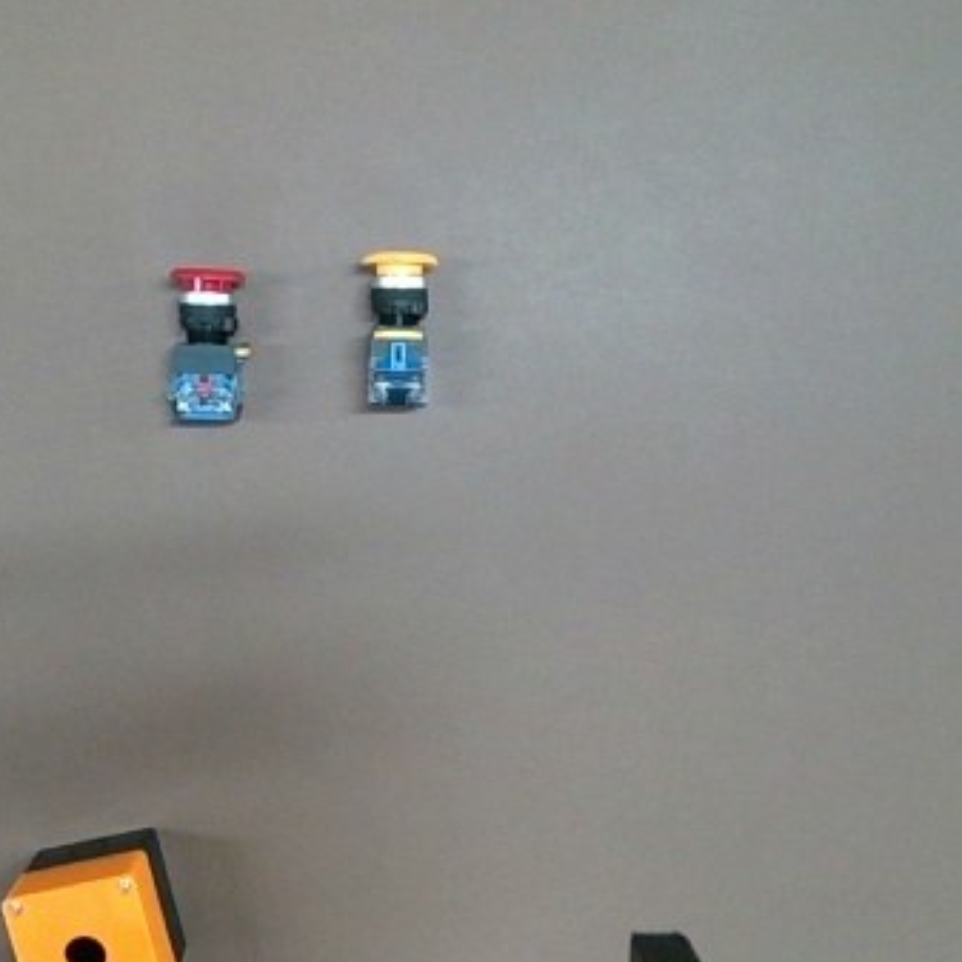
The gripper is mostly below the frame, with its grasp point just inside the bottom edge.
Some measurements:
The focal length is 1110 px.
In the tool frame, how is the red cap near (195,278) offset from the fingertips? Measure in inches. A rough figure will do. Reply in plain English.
Measured from the fingertips in the gripper frame, the red cap near (195,278) lies 3 inches to the left, 6 inches up and 16 inches forward.

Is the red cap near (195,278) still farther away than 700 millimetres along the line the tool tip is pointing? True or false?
False.

